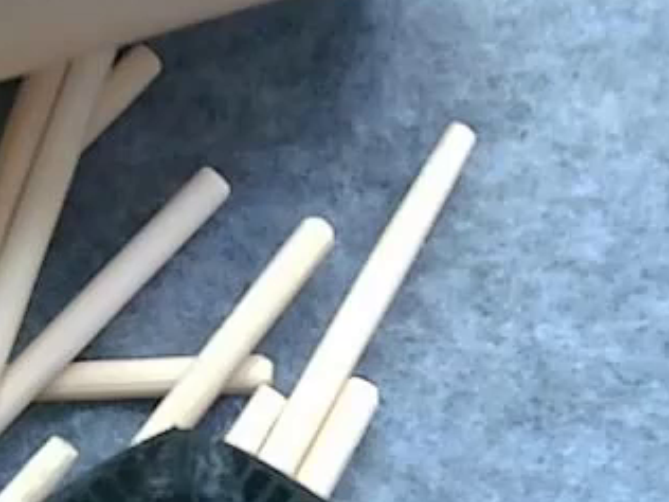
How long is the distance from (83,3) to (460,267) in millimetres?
67

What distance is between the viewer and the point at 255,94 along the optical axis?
0.14 m

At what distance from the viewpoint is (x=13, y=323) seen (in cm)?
12.9

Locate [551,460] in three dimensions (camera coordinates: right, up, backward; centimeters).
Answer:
(3.0, -3.0, -13.7)

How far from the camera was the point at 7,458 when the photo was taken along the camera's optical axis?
13.3cm

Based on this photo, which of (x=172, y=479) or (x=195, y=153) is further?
(x=195, y=153)

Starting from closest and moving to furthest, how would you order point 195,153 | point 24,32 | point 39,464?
1. point 24,32
2. point 39,464
3. point 195,153

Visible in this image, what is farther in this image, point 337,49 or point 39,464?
point 337,49

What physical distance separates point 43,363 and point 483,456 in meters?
0.06

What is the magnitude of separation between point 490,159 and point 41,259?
6.7 centimetres

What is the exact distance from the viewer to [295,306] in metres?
0.14

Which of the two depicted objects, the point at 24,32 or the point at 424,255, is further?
the point at 424,255

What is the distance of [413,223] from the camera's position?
0.14 m

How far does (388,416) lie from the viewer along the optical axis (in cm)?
13.7

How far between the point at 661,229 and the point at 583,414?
29 mm

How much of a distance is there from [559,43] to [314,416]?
2.65 inches

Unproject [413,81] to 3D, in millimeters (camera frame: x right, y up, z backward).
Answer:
(12, 25, -146)

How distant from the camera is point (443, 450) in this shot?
0.14m

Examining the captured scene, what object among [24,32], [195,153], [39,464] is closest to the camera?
[24,32]

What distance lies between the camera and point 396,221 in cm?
13.6

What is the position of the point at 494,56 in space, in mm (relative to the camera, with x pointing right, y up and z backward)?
(24, 29, -147)

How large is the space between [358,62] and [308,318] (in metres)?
0.04

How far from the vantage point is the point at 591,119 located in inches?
5.72
